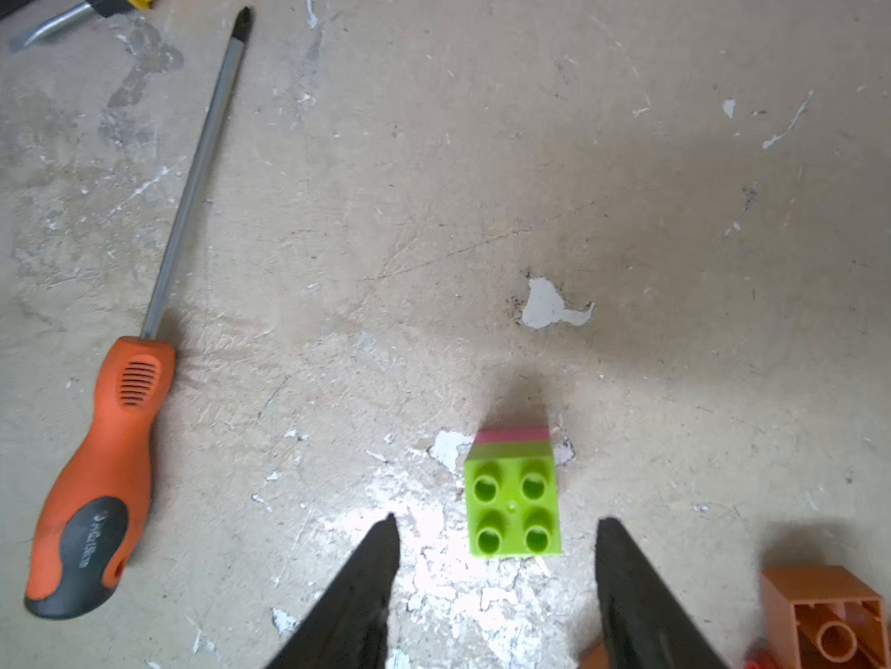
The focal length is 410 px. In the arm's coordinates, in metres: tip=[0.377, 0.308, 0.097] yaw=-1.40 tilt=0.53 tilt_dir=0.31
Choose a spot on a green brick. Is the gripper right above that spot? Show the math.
Green brick: at (513, 515)
Where the gripper would land: (506, 476)
Gap right in the image ≈ 0.003 m
Gap up in the image ≈ -0.013 m
Image right, in the arm's axes = (cos(yaw), sin(yaw)) = (cos(-1.40), sin(-1.40)) = (0.170, -0.985)
Image up, in the arm's axes = (-sin(yaw), cos(yaw)) = (0.985, 0.170)
Move = gap right × image right + gap up × image up = 0.003 × (0.170, -0.985) + (-0.013) × (0.985, 0.170) = (-0.012, -0.005) m
Target = tip + move = (0.377, 0.308) + (-0.012, -0.005) = (0.365, 0.303) m
Distance to move = √((-0.012)² + (-0.005)²) = 0.013 m
Lined up (within 0.02 m)? 0.013 < 0.02, so yes
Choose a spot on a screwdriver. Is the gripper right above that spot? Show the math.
Screwdriver: at (89, 528)
Where the gripper would land: (506, 476)
Gap right in the image ≈ -0.167 m
Gap up in the image ≈ -0.028 m
Image right, in the arm's axes = (cos(yaw), sin(yaw)) = (cos(-1.40), sin(-1.40)) = (0.170, -0.985)
Image up, in the arm's axes = (-sin(yaw), cos(yaw)) = (0.985, 0.170)
Move = gap right × image right + gap up × image up = -0.167 × (0.170, -0.985) + (-0.028) × (0.985, 0.170) = (-0.056, 0.160) m
Target = tip + move = (0.377, 0.308) + (-0.056, 0.160) = (0.321, 0.468) m
Distance to move = √((-0.056)² + 0.160²) = 0.170 m
Lined up (within 0.02 m)? 0.170 ≥ 0.02, so no
